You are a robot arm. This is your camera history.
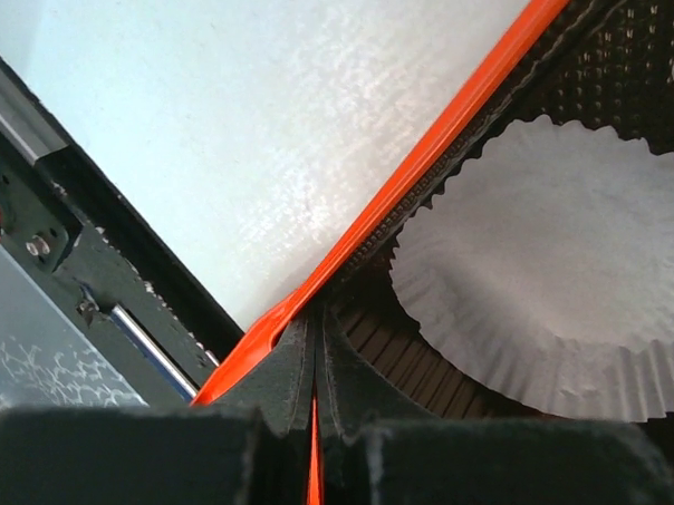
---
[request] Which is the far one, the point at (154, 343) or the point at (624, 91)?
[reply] point at (154, 343)
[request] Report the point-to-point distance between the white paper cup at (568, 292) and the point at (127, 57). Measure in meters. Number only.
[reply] 0.185
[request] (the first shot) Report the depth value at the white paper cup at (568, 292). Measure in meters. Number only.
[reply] 0.151
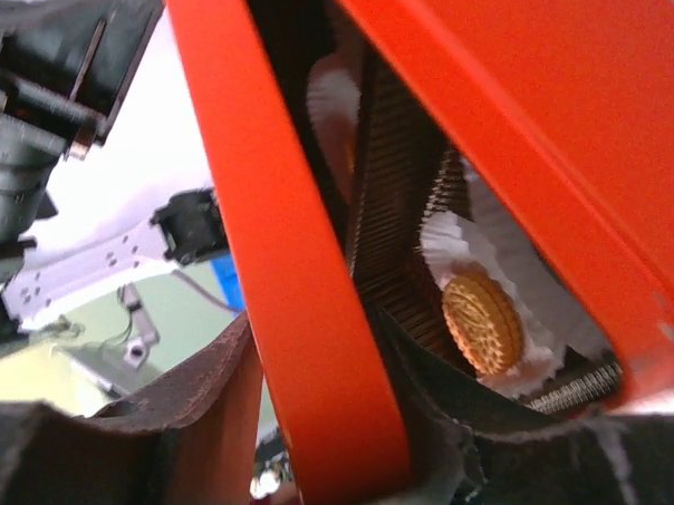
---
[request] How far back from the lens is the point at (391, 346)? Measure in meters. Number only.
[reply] 0.107
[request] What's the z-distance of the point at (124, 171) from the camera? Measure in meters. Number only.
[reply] 0.868
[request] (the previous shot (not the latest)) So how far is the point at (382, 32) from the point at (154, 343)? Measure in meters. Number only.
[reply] 0.251
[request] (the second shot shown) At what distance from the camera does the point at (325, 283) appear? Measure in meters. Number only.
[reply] 0.090
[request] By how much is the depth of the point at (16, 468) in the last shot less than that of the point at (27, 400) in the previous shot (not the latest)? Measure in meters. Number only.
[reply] 0.509
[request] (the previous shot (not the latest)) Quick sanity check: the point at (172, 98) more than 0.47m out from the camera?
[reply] No
